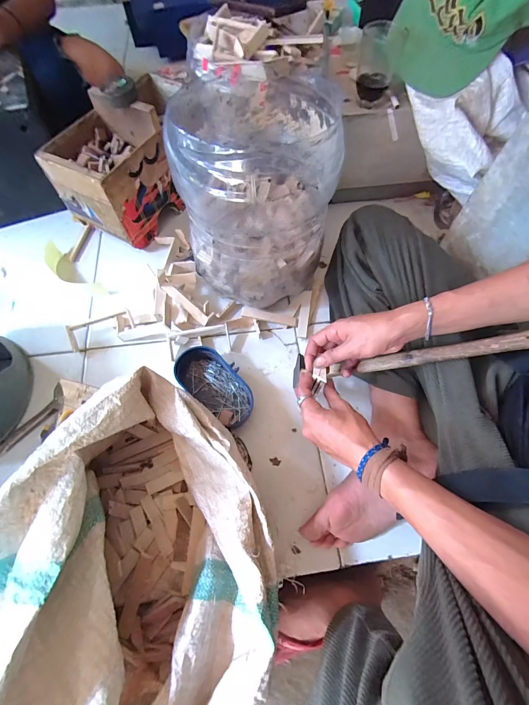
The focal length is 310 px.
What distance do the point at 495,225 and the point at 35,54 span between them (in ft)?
3.30

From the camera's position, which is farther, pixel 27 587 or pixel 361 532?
pixel 361 532

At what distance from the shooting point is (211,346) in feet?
1.94

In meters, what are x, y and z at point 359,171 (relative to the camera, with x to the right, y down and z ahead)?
(0.204, -0.390, 0.665)

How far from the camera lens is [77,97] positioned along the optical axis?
74.8 cm

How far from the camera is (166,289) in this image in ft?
1.85

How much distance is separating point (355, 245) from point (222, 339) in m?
0.29

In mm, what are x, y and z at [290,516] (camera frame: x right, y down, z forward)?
(40, 249, 471)

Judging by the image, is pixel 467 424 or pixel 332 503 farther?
pixel 332 503

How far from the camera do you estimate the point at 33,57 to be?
0.68m

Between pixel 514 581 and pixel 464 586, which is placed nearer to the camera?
pixel 514 581

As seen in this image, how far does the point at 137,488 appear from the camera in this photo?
0.47m

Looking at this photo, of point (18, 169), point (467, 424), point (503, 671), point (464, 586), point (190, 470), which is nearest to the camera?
point (503, 671)

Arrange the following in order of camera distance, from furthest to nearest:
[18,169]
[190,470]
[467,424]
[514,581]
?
[18,169]
[190,470]
[467,424]
[514,581]

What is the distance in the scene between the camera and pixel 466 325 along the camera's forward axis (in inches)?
15.27

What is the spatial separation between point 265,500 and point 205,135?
59.3 centimetres

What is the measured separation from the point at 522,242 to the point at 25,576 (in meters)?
0.74

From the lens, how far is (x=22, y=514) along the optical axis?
12.98 inches

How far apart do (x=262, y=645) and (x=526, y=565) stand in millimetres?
255

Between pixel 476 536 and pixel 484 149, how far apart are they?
611 mm

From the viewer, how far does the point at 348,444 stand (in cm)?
37.6

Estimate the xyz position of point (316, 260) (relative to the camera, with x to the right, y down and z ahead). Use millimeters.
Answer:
(94, -164, 552)

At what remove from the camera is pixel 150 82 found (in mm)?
664
